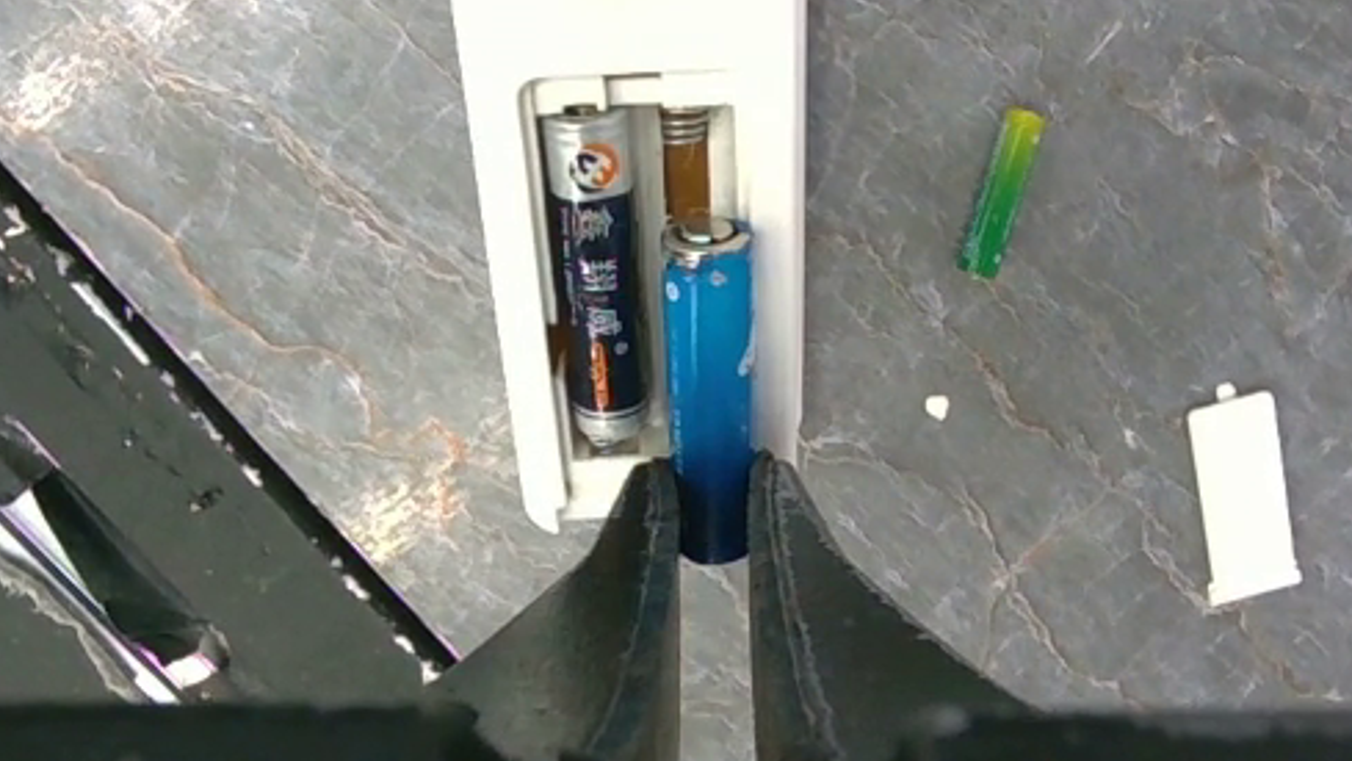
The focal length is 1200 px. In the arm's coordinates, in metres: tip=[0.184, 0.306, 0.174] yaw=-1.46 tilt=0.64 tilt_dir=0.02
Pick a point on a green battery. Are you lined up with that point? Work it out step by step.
Green battery: pixel (1024, 128)
Spot straight below the gripper: (681, 256)
Error right in the image ≈ 0.084 m
Error up in the image ≈ 0.032 m
Image right, in the arm's axes = (cos(yaw), sin(yaw)) = (cos(-1.46), sin(-1.46)) = (0.111, -0.994)
Image up, in the arm's axes = (-sin(yaw), cos(yaw)) = (0.994, 0.111)
Move = error right · image right + error up · image up = 0.084 · (0.111, -0.994) + 0.032 · (0.994, 0.111) = (0.041, -0.080) m
New position = tip + move = (0.184, 0.306) + (0.041, -0.080) = (0.225, 0.226) m
Distance to move = √(0.041² + (-0.080)²) = 0.090 m
Lined up (within 0.02 m)? 0.090 ≥ 0.02, so no
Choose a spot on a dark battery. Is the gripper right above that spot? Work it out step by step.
Dark battery: pixel (584, 136)
Spot straight below the gripper: (681, 256)
Error right in the image ≈ -0.014 m
Error up in the image ≈ 0.043 m
Image right, in the arm's axes = (cos(yaw), sin(yaw)) = (cos(-1.46), sin(-1.46)) = (0.111, -0.994)
Image up, in the arm's axes = (-sin(yaw), cos(yaw)) = (0.994, 0.111)
Move = error right · image right + error up · image up = -0.014 · (0.111, -0.994) + 0.043 · (0.994, 0.111) = (0.041, 0.019) m
New position = tip + move = (0.184, 0.306) + (0.041, 0.019) = (0.225, 0.325) m
Distance to move = √(0.041² + 0.019²) = 0.045 m
Lined up (within 0.02 m)? 0.045 ≥ 0.02, so no
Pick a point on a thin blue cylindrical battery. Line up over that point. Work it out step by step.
Thin blue cylindrical battery: pixel (706, 244)
Spot straight below the gripper: (681, 256)
Error right in the image ≈ -0.001 m
Error up in the image ≈ 0.032 m
Image right, in the arm's axes = (cos(yaw), sin(yaw)) = (cos(-1.46), sin(-1.46)) = (0.111, -0.994)
Image up, in the arm's axes = (-sin(yaw), cos(yaw)) = (0.994, 0.111)
Move = error right · image right + error up · image up = -0.001 · (0.111, -0.994) + 0.032 · (0.994, 0.111) = (0.032, 0.005) m
New position = tip + move = (0.184, 0.306) + (0.032, 0.005) = (0.216, 0.311) m
Distance to move = √(0.032² + 0.005²) = 0.032 m
Lined up before the move (within 0.02 m)? 0.032 ≥ 0.02, so no
